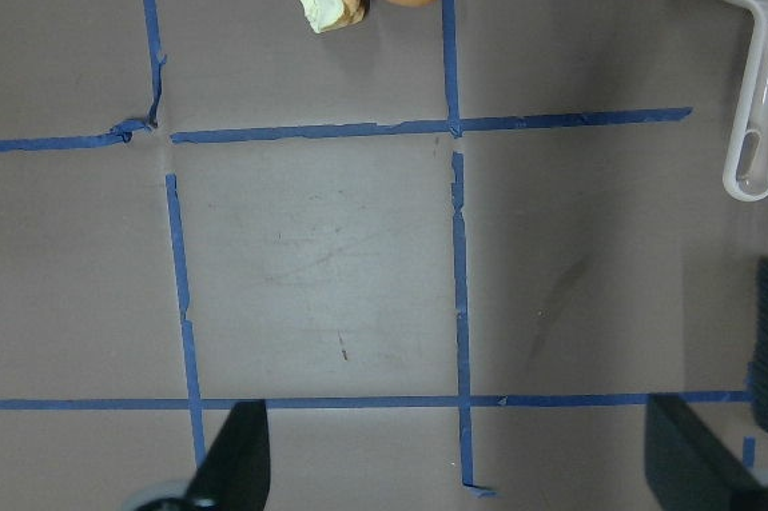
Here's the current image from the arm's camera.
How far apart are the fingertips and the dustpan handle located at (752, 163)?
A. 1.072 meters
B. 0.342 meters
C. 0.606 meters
B.
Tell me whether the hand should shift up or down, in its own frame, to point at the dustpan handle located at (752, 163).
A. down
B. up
B.
